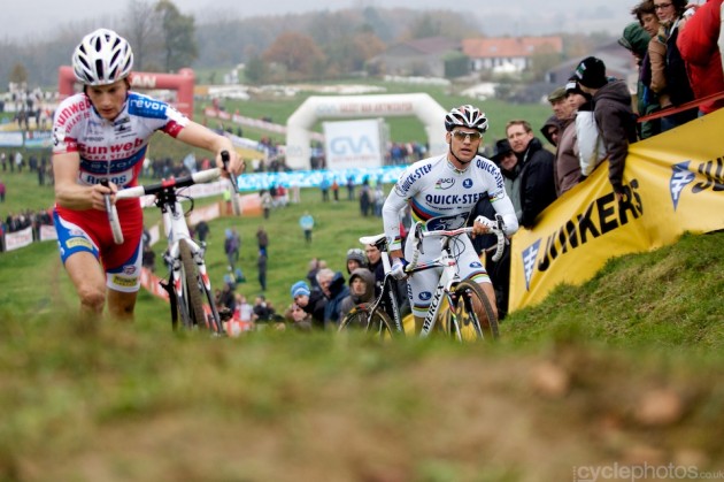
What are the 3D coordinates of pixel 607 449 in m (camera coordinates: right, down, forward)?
(0.84, 0.71, 3.88)

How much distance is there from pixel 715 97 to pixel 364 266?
4.68 meters

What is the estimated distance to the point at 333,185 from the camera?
57.7 metres

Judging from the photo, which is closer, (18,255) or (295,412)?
(295,412)

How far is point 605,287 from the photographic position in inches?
469

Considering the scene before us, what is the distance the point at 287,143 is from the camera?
64562mm

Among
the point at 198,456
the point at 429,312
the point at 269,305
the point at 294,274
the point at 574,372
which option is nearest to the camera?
the point at 198,456

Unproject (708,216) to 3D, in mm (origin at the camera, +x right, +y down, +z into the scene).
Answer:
(3288, -229, 10727)

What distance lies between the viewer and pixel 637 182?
1155 centimetres

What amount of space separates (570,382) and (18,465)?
201cm

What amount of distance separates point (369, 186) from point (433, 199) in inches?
1863

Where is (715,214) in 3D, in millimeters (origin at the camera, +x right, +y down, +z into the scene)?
(3321, -248, 10625)

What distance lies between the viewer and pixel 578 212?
12523 millimetres

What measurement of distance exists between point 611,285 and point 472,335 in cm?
308

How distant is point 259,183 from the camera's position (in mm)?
60219

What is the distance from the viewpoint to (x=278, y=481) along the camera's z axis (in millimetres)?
3482

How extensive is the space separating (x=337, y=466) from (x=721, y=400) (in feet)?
4.93

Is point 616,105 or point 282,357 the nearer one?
point 282,357

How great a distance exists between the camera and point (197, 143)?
29.0ft

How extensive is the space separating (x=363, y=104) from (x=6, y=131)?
24952mm

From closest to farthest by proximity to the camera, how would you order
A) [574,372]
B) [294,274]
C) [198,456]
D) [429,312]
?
1. [198,456]
2. [574,372]
3. [429,312]
4. [294,274]

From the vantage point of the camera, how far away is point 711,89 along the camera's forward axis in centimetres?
1111

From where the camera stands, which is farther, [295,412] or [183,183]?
[183,183]
